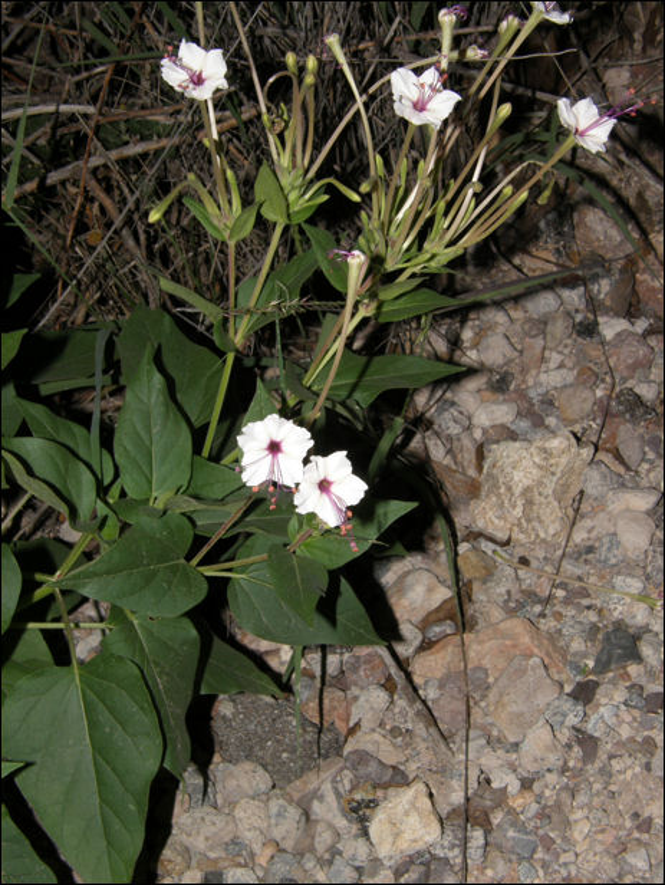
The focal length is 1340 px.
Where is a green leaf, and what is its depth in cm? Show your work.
Location: (161, 671)
Opposite edges: (144, 615), (184, 769)
Size in pixels = √((184 − 144)² + (769 − 615)²) = 159 px
Real size ≈ 6.7 cm
Distance = focal length × real size / size in pixels = 1340 × 6.7 / 159 = 56.5 cm
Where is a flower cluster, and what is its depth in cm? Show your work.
Location: (290, 471)
Opposite edges: (242, 431), (356, 503)
Size in pixels = √((356 − 242)² + (503 − 431)²) = 135 px
Real size ≈ 4.8 cm
Distance = focal length × real size / size in pixels = 1340 × 4.8 / 135 = 47.6 cm
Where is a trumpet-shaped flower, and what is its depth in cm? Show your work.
Location: (595, 121)
Opposite edges: (565, 125), (654, 102)
Size in pixels = √((654 − 565)² + (125 − 102)²) = 92 px
Real size ≈ 3.5 cm
Distance = focal length × real size / size in pixels = 1340 × 3.5 / 92 = 51.0 cm
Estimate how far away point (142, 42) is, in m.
0.675
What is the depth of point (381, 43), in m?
0.677
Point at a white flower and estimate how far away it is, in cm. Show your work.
Location: (273, 451)
Opposite edges: (249, 484), (295, 424)
Size in pixels = √((295 − 249)² + (484 − 424)²) = 76 px
Real size ≈ 2.7 cm
Distance = focal length × real size / size in pixels = 1340 × 2.7 / 76 = 47.6 cm
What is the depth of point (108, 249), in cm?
68.3
